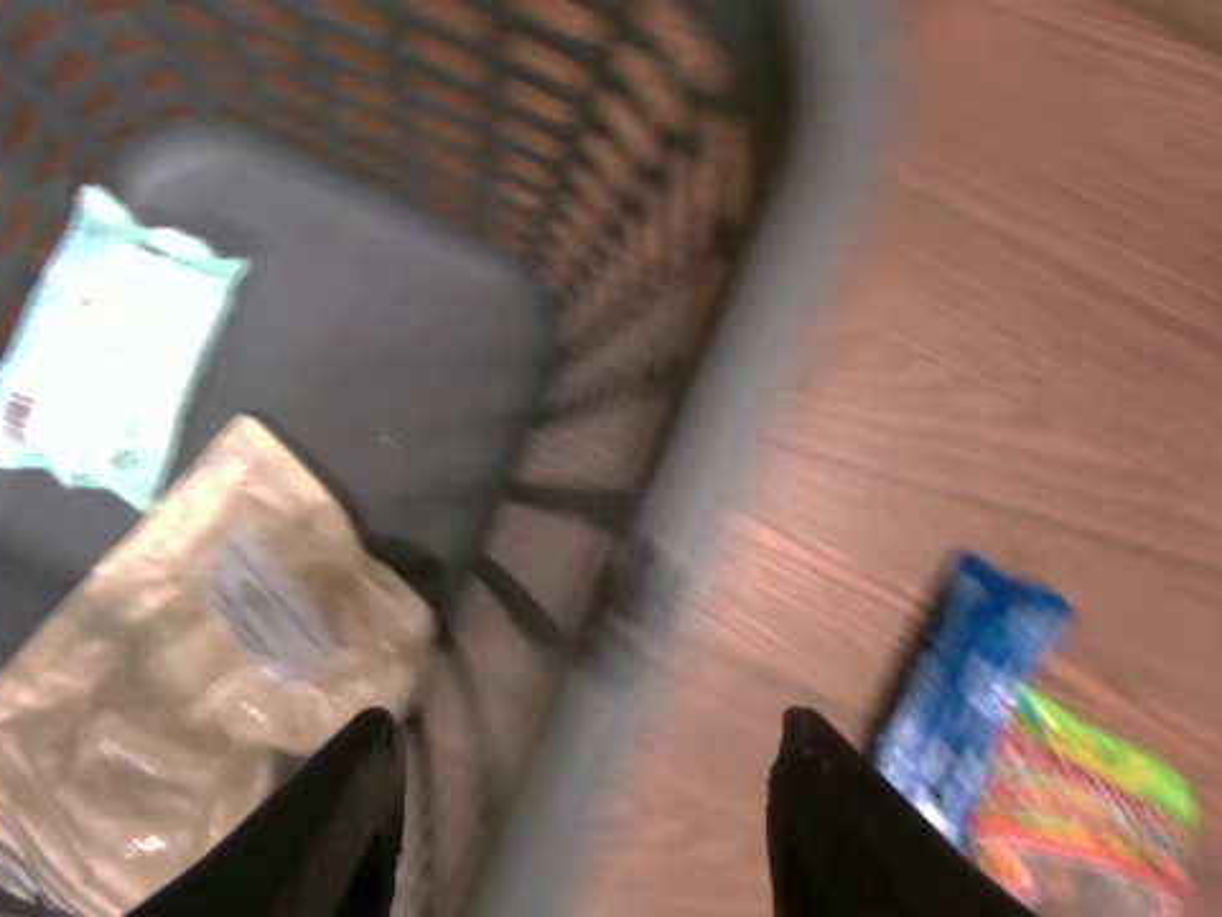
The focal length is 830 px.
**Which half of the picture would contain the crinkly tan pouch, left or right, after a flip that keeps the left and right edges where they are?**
left

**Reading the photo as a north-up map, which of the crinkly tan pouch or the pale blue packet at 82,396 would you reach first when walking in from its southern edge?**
the crinkly tan pouch

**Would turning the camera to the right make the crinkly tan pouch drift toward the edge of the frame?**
yes

